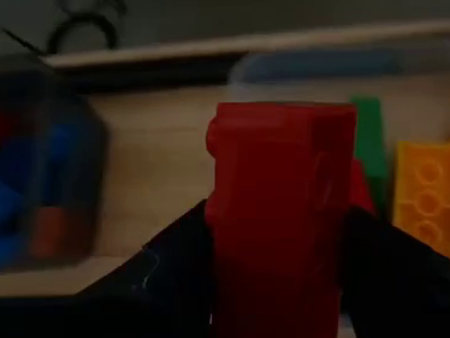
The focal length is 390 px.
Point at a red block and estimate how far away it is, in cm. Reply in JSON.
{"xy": [278, 144], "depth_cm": 7.8}
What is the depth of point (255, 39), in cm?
29.8
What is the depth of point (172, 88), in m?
0.313
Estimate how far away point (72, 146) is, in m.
0.277
